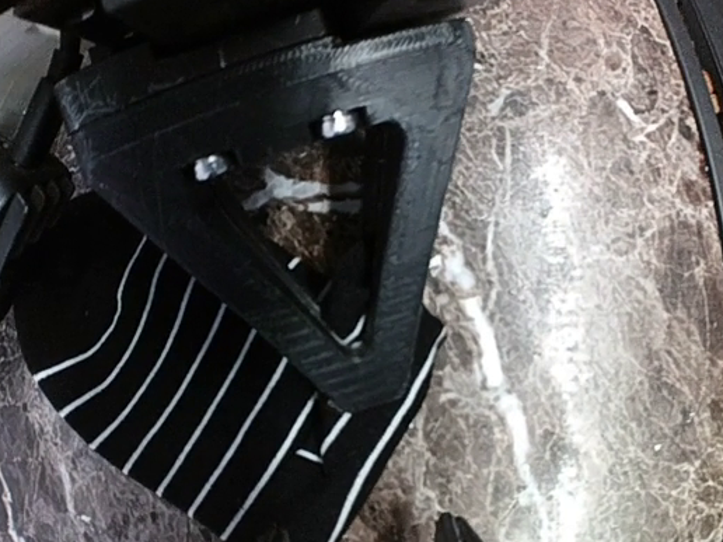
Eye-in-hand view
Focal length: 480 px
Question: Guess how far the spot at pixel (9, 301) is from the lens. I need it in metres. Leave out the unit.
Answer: 0.107

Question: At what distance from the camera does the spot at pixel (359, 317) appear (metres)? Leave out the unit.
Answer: 0.102

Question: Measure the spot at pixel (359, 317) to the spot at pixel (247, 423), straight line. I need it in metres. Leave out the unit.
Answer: 0.046

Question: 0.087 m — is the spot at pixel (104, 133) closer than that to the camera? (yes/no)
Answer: yes

